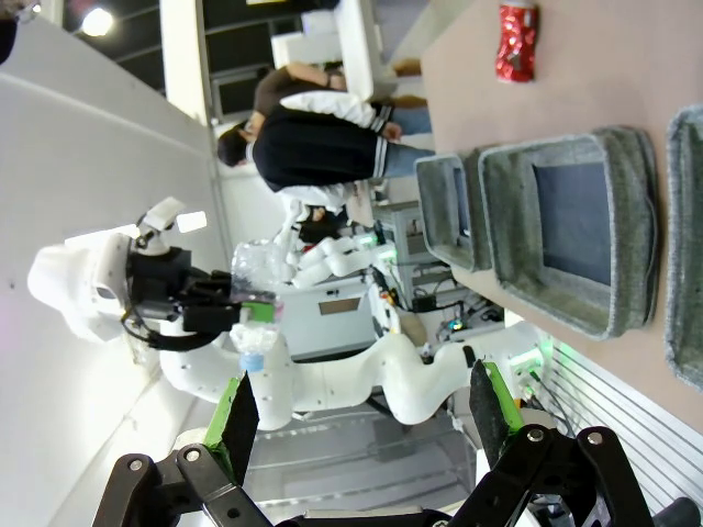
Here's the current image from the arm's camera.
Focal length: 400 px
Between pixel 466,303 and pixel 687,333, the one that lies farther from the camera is pixel 466,303.
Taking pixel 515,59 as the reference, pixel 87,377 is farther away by 55 inches.
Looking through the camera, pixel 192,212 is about 174 inches away.
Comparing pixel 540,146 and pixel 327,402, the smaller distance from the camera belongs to pixel 540,146.
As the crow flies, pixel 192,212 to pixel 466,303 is 129 inches.
